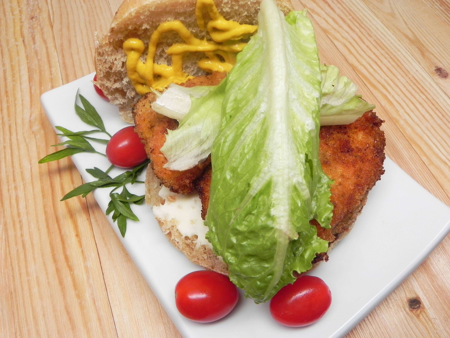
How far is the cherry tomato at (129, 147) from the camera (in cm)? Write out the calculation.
Edges: (118, 131), (137, 165)
Actual size ≈ 2.6 cm
Apparent size = √((137 - 118)² + (165 - 131)²) = 39 px
Focal length ≈ 380 px
Distance = focal length · actual size / apparent size = 380 · 2.6 / 39 = 25.3 cm
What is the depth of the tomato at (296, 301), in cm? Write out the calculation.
Edges: (270, 301), (331, 301)
Actual size ≈ 3.2 cm
Apparent size = 331 - 270 = 61 px
Distance = focal length · actual size / apparent size = 380 · 3.2 / 61 = 19.9 cm
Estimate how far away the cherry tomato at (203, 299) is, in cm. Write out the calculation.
Edges: (175, 296), (238, 296)
Actual size ≈ 3.3 cm
Apparent size = 238 - 175 = 63 px
Distance = focal length · actual size / apparent size = 380 · 3.3 / 63 = 19.9 cm
